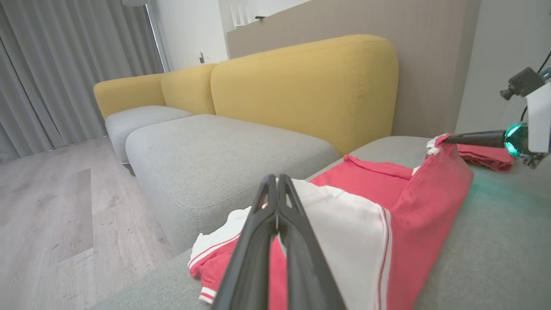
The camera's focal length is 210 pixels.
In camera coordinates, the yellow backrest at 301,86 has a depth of 82 centimetres.
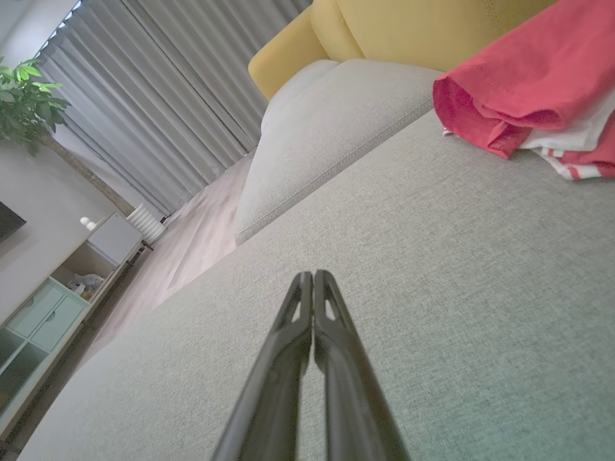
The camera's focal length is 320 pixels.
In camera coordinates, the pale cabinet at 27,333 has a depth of 172 centimetres.
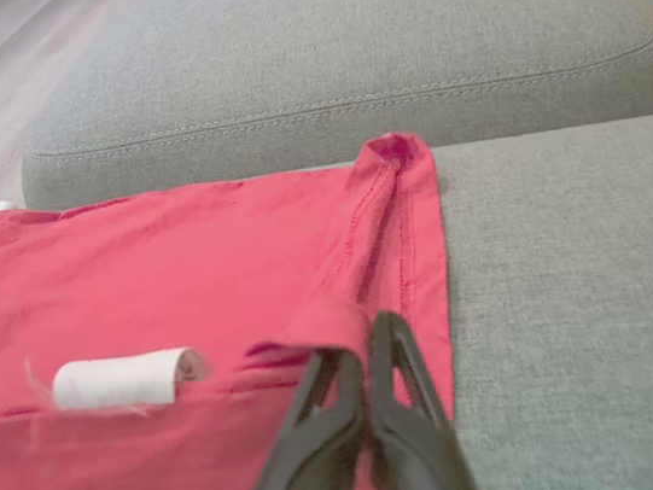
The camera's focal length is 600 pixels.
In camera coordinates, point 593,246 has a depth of 21 centimetres.
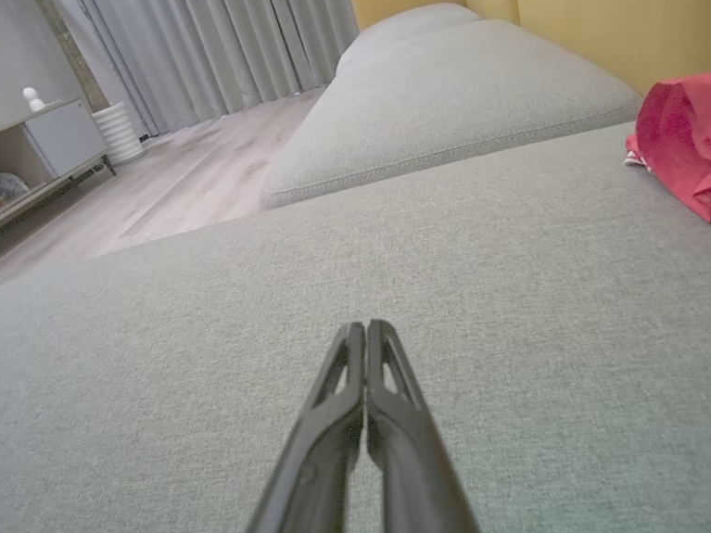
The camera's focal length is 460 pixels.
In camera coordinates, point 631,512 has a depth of 14 centimetres.
